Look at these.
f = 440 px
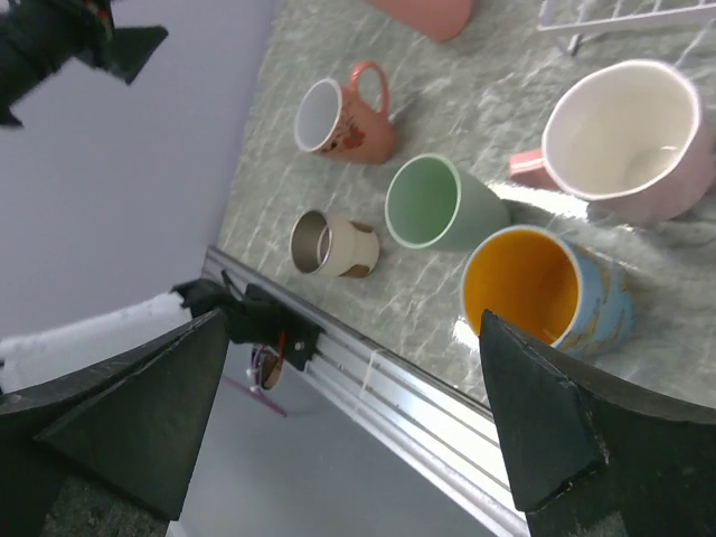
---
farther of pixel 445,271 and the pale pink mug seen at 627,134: pixel 445,271
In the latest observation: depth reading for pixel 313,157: 66.0cm
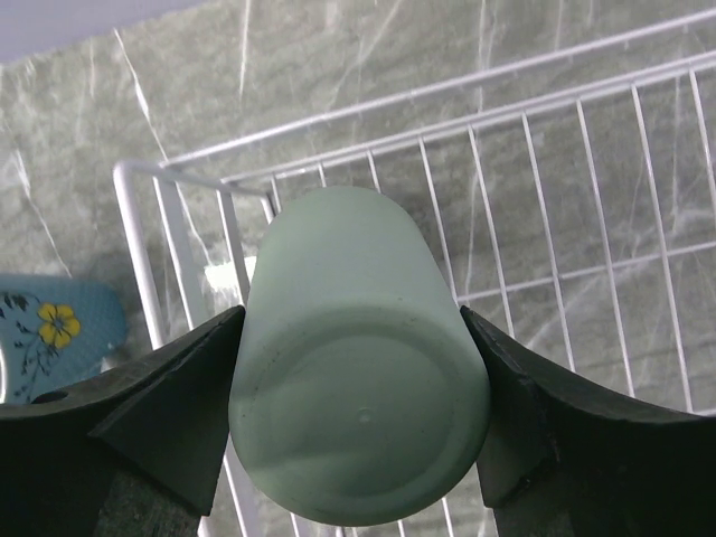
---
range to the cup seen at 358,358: 9.7cm
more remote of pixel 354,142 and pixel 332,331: pixel 354,142
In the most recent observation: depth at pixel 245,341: 10.4cm
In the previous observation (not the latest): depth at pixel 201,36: 75.9cm
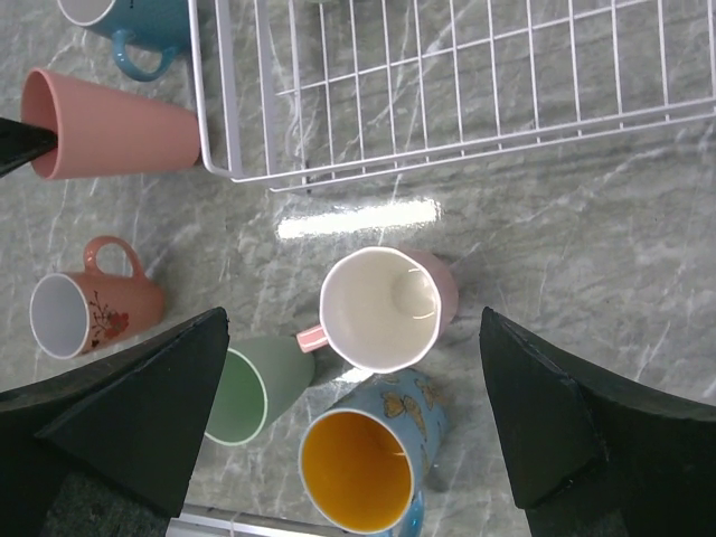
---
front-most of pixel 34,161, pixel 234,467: pixel 34,161
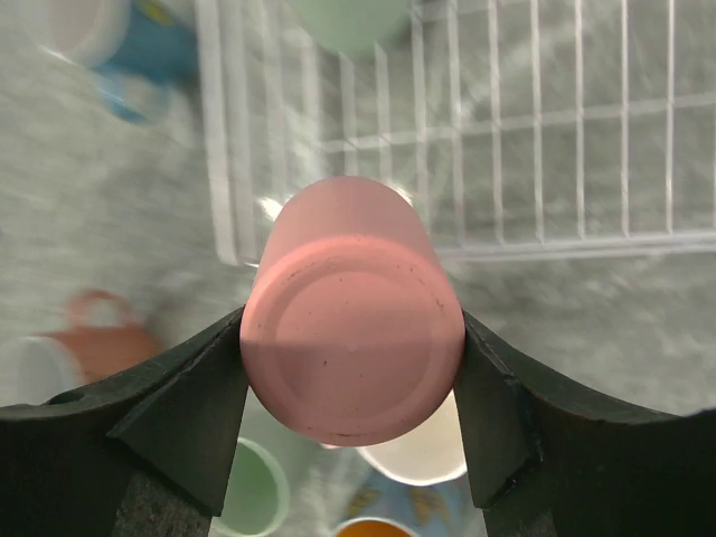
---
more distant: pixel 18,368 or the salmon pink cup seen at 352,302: pixel 18,368
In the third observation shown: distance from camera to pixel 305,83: 41.8cm
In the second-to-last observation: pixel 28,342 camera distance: 57.9cm
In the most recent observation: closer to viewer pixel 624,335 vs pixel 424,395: pixel 424,395
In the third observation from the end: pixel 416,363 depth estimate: 9.8cm
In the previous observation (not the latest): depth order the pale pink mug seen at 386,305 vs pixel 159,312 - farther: pixel 159,312
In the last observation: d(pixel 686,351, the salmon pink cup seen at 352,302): 32.4cm
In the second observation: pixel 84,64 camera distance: 28.5cm
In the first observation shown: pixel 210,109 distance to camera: 80.2cm
